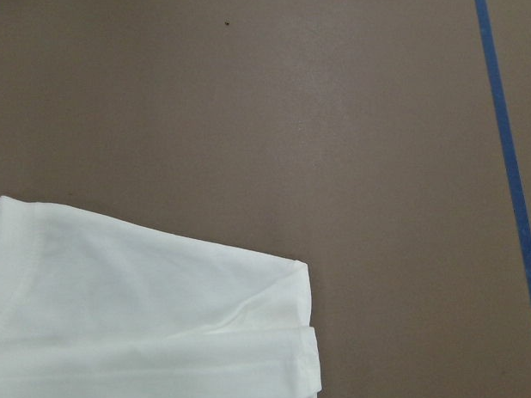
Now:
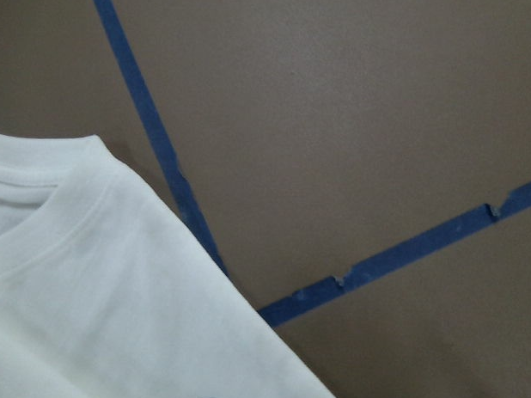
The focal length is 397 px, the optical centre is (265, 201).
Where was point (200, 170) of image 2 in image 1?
out of view
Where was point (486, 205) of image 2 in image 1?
out of view
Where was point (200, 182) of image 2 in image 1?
out of view
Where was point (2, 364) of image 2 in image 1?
out of view
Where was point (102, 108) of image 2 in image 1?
out of view
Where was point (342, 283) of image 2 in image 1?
out of view
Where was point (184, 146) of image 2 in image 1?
out of view
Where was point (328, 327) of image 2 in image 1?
out of view
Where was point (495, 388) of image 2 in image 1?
out of view
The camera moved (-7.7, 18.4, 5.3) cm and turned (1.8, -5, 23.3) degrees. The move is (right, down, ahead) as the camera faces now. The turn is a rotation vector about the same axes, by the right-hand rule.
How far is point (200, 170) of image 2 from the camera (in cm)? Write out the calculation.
Same point in image 1: out of view, so can't triangulate
Depth by eye ≈ 20.2 cm
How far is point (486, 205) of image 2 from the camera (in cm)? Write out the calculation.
Same point in image 1: out of view, so can't triangulate
Depth by eye ≈ 18.1 cm
